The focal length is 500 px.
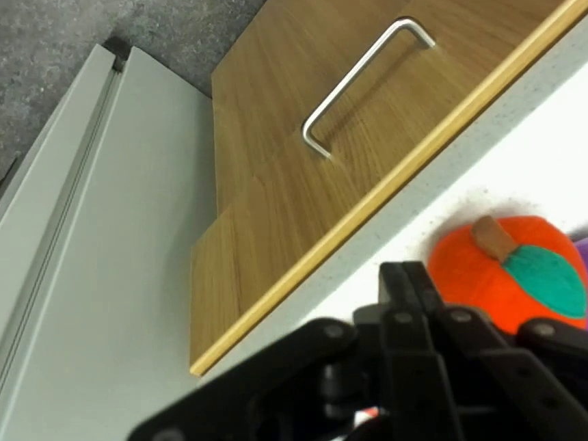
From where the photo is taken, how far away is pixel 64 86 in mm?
1064

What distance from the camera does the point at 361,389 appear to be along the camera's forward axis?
123 millimetres

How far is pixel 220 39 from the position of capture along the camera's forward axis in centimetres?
105.2

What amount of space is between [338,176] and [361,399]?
24.0cm

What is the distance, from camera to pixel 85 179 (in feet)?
1.862

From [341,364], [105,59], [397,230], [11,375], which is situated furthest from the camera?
[105,59]

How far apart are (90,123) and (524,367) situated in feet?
2.264

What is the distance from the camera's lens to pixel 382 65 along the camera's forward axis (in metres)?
0.375

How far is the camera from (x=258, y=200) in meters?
0.443

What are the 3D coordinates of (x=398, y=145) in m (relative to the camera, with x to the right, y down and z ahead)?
(0.065, -0.046, 0.308)

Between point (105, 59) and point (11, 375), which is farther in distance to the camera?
point (105, 59)

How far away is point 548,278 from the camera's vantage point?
0.223m

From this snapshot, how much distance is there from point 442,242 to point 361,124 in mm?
126

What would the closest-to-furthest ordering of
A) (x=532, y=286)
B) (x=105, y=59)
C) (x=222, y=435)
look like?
(x=222, y=435)
(x=532, y=286)
(x=105, y=59)

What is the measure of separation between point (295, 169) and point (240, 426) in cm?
33.1

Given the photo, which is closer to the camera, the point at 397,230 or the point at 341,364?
the point at 341,364

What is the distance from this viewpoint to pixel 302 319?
318 millimetres

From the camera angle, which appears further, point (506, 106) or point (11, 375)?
point (11, 375)

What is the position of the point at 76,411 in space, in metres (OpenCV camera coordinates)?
(-0.145, 0.128, 0.335)

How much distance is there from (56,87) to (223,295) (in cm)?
86.4

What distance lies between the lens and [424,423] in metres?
0.081

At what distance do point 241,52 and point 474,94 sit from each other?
675 mm

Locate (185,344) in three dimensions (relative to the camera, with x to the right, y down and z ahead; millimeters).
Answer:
(-98, 113, 456)
